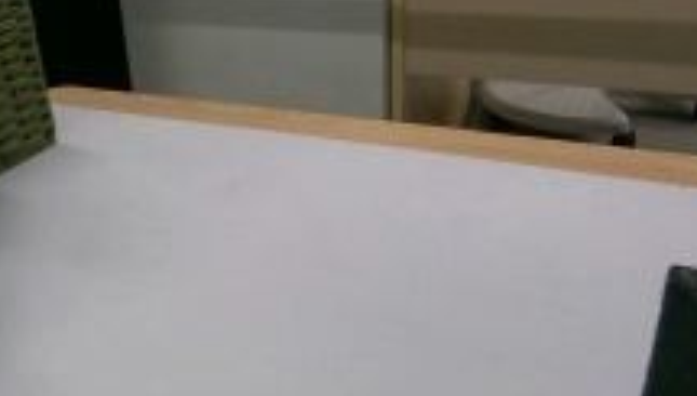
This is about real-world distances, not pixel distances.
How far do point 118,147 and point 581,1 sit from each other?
113.5cm

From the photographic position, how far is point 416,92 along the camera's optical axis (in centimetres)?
173.6

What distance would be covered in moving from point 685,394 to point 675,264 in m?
0.299

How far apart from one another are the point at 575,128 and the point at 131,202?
1.691 metres

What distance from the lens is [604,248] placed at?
37.5 cm

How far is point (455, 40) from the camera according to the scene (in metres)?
1.562

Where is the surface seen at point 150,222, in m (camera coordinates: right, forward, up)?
(-0.119, 0.413, -0.014)

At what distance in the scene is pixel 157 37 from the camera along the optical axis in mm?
1862

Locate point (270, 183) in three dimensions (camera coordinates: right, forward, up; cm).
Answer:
(-5.1, 45.4, 0.9)

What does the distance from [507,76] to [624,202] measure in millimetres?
1171

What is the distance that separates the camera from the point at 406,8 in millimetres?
1571

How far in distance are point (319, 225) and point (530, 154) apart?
198mm

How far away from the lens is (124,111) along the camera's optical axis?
0.593m

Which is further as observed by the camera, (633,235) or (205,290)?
(633,235)

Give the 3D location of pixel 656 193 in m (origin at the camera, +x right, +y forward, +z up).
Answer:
(0.170, 0.428, 0.002)

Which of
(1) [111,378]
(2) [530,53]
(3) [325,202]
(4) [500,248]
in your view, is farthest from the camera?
(2) [530,53]

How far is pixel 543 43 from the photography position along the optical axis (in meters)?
1.494

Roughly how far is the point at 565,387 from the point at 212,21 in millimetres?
1651

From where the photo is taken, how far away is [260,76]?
1795 mm

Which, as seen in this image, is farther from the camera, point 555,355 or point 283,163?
point 283,163

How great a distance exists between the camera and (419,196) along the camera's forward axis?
0.432 m

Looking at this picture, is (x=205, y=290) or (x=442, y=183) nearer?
(x=205, y=290)

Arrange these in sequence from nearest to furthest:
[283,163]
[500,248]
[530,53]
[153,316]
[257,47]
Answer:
[153,316]
[500,248]
[283,163]
[530,53]
[257,47]
